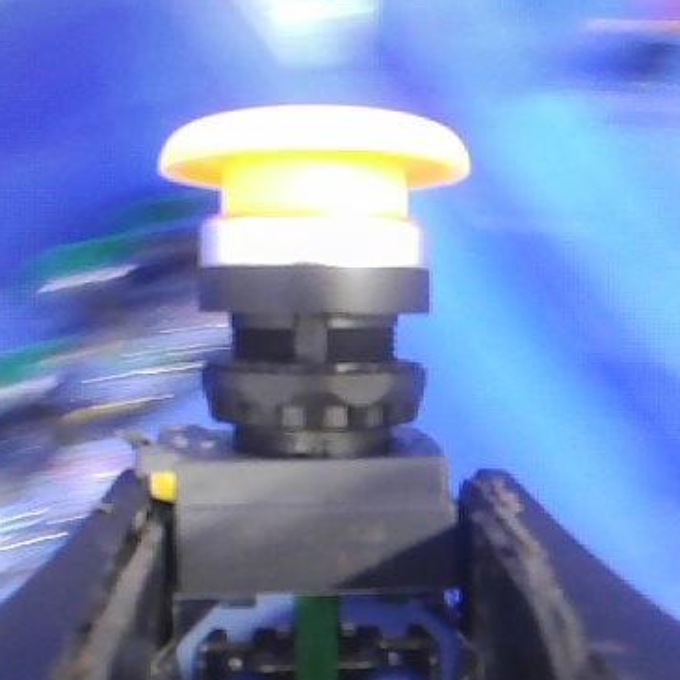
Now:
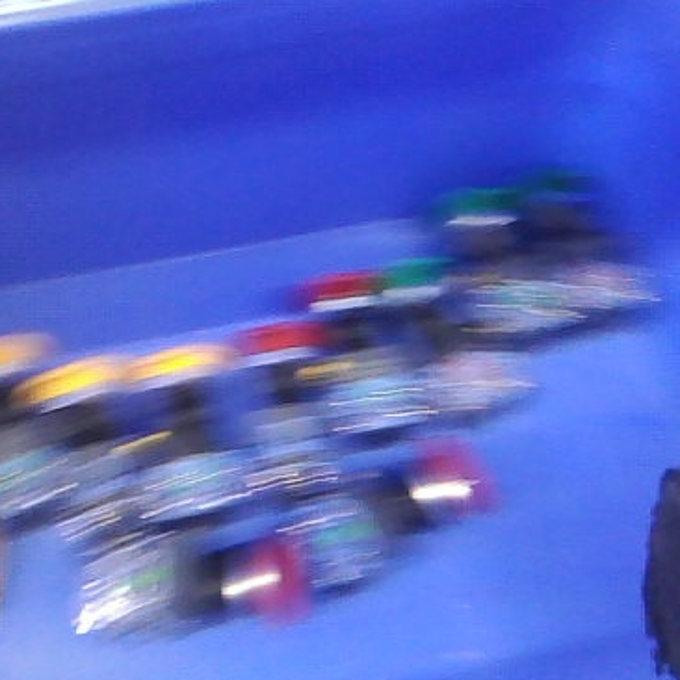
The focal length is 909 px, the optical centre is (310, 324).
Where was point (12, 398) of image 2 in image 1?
out of view
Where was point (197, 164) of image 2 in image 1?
out of view
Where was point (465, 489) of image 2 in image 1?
hidden
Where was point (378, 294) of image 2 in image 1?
out of view
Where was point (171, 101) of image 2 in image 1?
out of view
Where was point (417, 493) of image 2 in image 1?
hidden
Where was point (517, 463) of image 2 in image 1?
hidden
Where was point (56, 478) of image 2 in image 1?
out of view
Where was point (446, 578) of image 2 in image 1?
out of view
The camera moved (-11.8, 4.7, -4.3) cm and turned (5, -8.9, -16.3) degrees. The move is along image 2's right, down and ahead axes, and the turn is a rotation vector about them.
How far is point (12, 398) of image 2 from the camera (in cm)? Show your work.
In image 1: out of view, so can't triangulate
Depth: about 38.7 cm
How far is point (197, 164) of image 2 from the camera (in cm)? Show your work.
In image 1: out of view, so can't triangulate
Depth: about 39.7 cm
